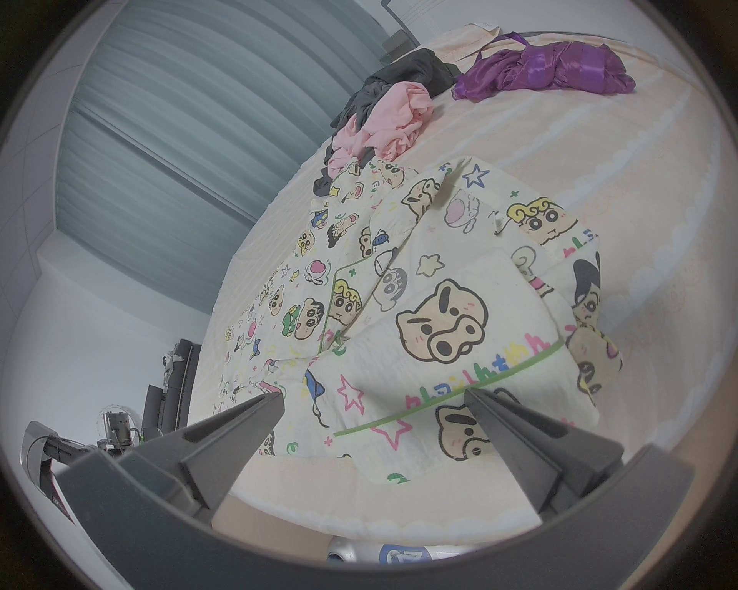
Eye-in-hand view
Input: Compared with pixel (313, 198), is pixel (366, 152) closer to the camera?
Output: yes
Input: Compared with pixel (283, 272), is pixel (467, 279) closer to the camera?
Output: yes
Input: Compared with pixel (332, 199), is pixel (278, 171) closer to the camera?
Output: no
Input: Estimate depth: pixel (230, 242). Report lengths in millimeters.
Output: 1576
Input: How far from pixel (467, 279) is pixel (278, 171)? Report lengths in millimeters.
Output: 1680
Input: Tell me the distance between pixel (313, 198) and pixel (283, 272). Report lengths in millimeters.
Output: 236
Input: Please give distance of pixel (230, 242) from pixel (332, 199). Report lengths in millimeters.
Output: 1772
